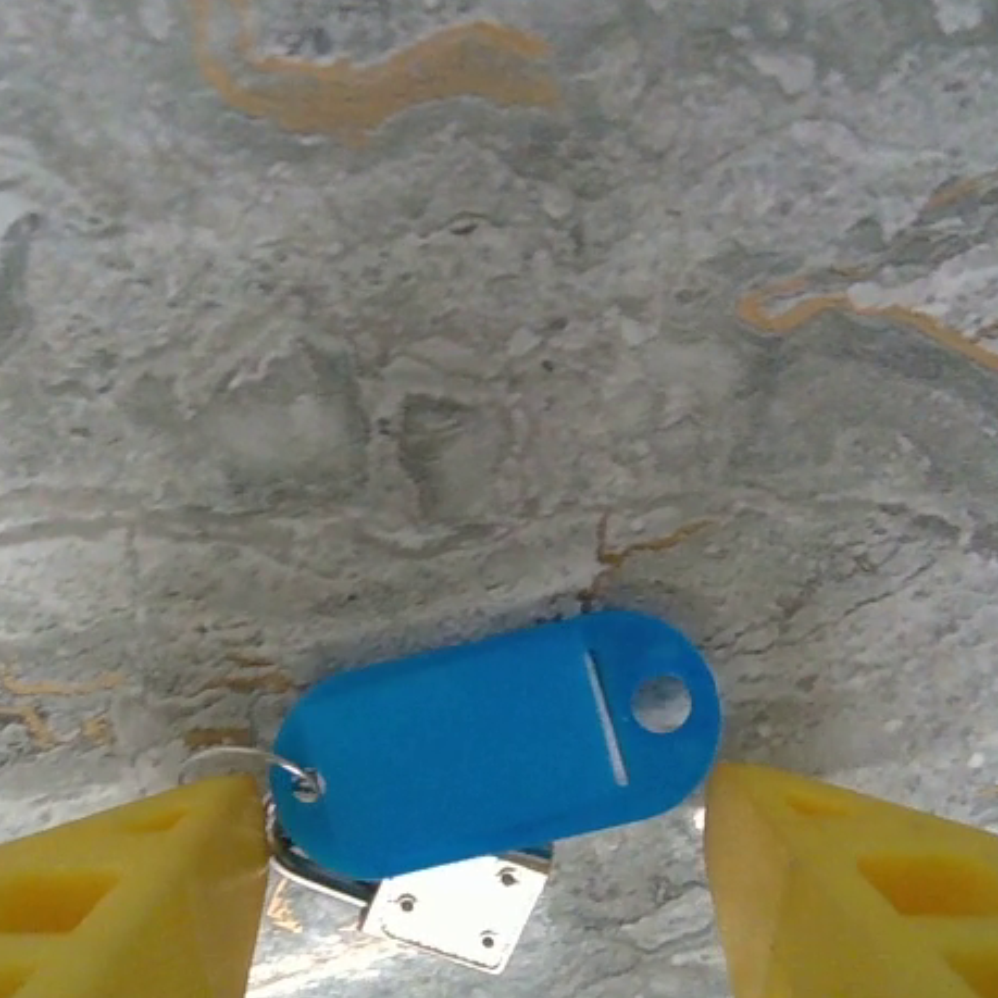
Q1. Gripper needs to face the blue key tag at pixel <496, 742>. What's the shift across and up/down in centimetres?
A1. 0.1 centimetres right and 0.8 centimetres up

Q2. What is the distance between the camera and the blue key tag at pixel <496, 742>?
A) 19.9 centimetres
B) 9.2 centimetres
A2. B) 9.2 centimetres

